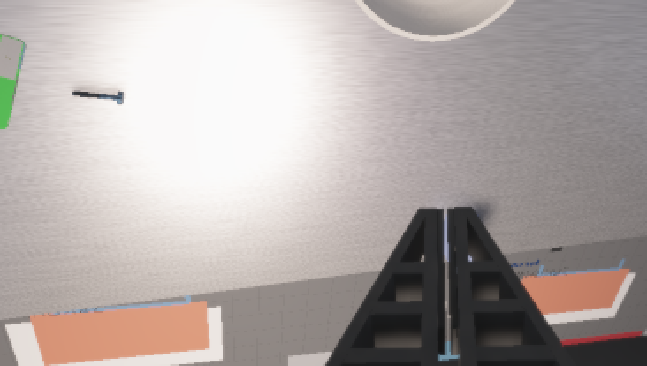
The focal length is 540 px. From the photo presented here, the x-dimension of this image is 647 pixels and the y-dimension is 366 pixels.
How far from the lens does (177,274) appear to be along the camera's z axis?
401mm

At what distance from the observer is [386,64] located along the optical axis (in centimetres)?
31.0

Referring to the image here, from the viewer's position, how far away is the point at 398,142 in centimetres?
34.5

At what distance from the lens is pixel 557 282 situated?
1.480ft

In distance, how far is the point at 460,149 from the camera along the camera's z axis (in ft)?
1.157

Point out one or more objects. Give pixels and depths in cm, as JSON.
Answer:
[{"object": "bolt", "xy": [101, 96], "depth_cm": 30.8}]

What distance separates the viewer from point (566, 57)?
31.3cm

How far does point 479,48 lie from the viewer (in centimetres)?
30.6
